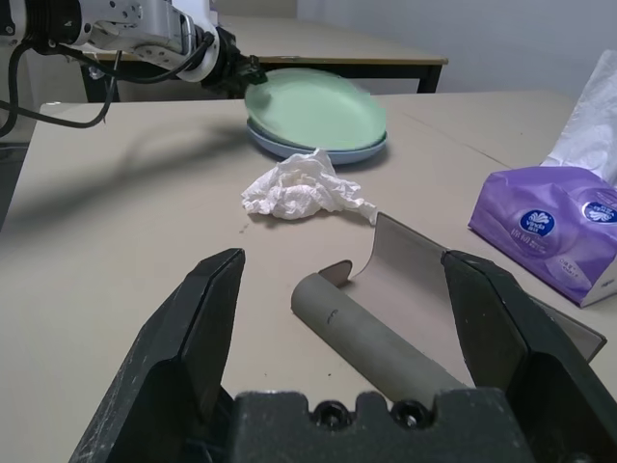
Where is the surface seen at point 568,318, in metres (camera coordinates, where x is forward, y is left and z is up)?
(0.205, -0.144, -0.048)

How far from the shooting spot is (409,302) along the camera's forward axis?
0.279 m

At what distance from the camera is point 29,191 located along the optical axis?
0.356 m

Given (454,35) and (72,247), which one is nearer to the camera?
(72,247)

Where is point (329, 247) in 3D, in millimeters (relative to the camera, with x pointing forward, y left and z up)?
(331, -23, -15)

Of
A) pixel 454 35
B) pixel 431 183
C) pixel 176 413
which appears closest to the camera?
pixel 176 413

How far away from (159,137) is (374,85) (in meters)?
1.500

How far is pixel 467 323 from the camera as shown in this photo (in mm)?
105

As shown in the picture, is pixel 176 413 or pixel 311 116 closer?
pixel 176 413

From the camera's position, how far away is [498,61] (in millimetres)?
1544

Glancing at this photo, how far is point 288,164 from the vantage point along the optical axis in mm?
362

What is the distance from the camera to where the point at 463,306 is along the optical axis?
0.107m

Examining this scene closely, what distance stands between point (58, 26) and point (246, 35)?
48.90 inches

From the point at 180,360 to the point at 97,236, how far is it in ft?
0.899

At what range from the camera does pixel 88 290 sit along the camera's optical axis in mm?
258

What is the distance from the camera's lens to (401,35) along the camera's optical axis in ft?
6.414

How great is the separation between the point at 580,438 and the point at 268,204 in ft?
0.980

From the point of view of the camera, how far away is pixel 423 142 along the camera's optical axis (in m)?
0.586

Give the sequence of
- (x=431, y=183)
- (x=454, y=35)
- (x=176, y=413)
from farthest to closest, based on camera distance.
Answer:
1. (x=454, y=35)
2. (x=431, y=183)
3. (x=176, y=413)

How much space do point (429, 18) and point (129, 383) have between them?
6.898 ft

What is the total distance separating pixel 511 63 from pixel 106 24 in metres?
1.609

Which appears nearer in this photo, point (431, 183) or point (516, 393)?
point (516, 393)

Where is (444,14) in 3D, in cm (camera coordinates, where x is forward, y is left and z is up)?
(171.8, -64.7, 97.2)
